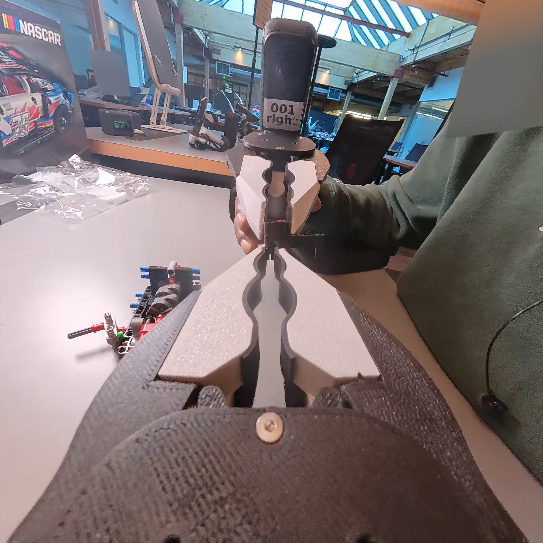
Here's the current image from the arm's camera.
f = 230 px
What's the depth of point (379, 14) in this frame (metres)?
The camera is 4.949m from point (379, 14).
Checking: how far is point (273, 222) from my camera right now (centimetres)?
Estimated at 14.1cm.
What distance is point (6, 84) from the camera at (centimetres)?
The depth is 36.5cm.
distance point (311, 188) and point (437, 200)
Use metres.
About 0.249m, straight-line.
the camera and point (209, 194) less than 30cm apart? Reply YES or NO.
NO
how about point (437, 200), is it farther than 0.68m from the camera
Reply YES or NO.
NO
